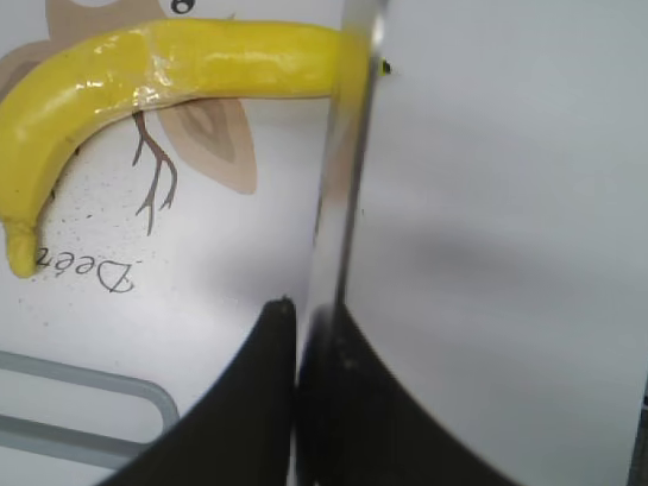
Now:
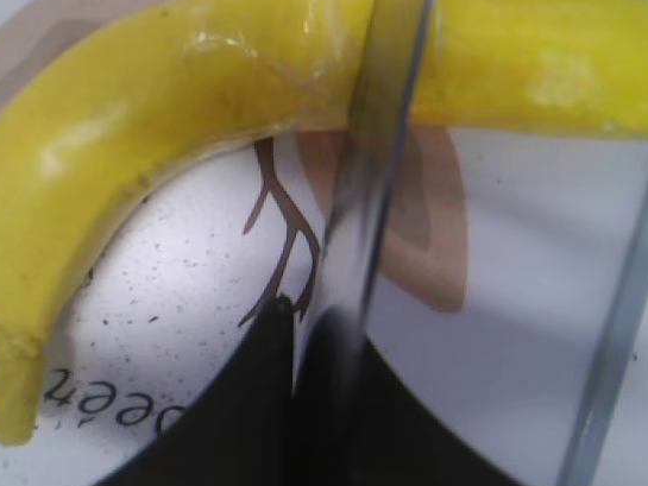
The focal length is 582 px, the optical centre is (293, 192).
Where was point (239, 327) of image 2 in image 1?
[136, 215]
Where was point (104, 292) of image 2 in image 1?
[61, 205]
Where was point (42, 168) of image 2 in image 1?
[17, 134]
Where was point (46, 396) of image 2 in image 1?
[37, 262]
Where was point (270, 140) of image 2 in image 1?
[141, 113]
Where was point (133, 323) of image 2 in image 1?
[78, 220]
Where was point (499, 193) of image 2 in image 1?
[268, 128]
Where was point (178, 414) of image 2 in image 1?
[109, 264]
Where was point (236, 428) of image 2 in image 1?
on the gripper
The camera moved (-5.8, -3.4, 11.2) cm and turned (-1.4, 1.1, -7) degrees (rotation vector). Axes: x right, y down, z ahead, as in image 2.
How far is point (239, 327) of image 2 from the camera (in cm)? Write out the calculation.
Same point in image 1: (136, 215)
Lens distortion: small
Corrected for the turn = (136, 215) rotated by (1.4, -1.1, 7) degrees = (123, 181)
Disparity in y = 181 - 327 = -146 px
Pixels from centre = 181 - 192 = -11 px
Depth = (focal length * move down - pixels from centre * move ahead) / disparity = (582 * (-3.4) - (-11) * 11.2) / (-146) = (-1978.8 - (-123.2)) / (-146) = -1855.6 / (-146) = 12.7 cm
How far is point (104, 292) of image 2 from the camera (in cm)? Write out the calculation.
Same point in image 1: (61, 205)
Lens distortion: small
Corrected for the turn = (61, 205) rotated by (1.4, -1.1, 7) degrees = (49, 162)
Disparity in y = 162 - 292 = -130 px
Pixels from centre = 162 - 192 = -30 px
Depth = (focal length * move down - pixels from centre * move ahead) / disparity = (582 * (-3.4) - (-30) * 11.2) / (-130) = (-1978.8 - (-336)) / (-130) = -1642.8 / (-130) = 12.6 cm
